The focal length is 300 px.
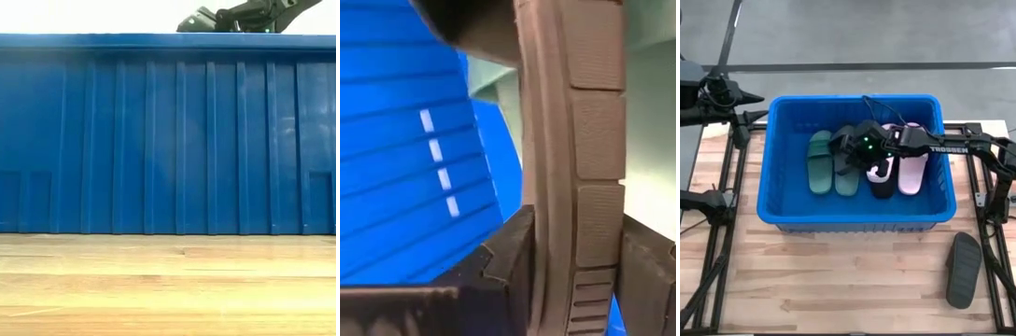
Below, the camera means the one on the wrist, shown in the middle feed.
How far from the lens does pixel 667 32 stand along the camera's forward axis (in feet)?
0.403

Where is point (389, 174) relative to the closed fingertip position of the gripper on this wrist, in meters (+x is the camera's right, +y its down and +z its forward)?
(-0.135, -0.013, 0.194)

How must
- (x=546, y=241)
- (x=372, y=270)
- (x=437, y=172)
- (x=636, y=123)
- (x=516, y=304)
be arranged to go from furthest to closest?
1. (x=437, y=172)
2. (x=372, y=270)
3. (x=636, y=123)
4. (x=546, y=241)
5. (x=516, y=304)

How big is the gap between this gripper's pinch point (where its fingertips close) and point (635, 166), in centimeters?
10.5

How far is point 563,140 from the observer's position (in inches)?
3.03

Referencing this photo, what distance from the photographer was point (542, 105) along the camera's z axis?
77 mm

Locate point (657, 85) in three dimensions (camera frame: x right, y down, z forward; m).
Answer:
(0.086, -0.047, 0.164)

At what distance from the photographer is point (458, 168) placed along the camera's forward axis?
1.139 ft

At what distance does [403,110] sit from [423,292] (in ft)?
0.969

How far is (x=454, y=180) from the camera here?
1.129 feet

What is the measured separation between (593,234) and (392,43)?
29.1 centimetres

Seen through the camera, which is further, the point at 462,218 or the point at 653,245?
the point at 462,218

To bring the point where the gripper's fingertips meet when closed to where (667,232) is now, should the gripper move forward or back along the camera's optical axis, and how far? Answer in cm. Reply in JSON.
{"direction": "forward", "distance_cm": 7.9}

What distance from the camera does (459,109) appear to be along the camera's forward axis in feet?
1.137

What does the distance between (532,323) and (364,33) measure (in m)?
0.292

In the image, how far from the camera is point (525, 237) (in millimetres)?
79

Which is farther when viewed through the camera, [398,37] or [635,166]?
[398,37]

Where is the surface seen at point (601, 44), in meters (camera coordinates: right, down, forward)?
(0.024, -0.032, 0.075)

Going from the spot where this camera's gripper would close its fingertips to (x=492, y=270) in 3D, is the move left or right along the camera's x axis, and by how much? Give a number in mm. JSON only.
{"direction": "left", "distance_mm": 28}

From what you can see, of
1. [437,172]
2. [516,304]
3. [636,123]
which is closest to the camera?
[516,304]

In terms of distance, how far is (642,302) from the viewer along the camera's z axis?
0.233 ft

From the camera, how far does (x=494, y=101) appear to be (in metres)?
0.272

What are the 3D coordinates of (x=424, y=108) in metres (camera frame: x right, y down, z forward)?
(-0.084, -0.060, 0.322)

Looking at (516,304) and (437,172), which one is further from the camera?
(437,172)

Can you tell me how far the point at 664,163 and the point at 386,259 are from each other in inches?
10.15

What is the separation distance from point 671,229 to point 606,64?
5.89 inches
